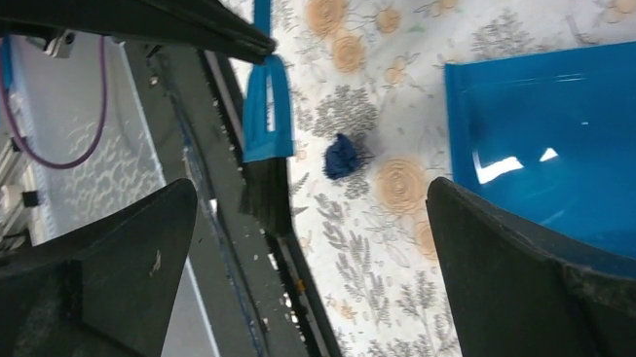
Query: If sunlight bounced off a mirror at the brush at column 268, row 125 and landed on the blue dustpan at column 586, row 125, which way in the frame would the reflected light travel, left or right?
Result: right
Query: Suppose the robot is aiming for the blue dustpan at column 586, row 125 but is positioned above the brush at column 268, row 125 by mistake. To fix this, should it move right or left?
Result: right
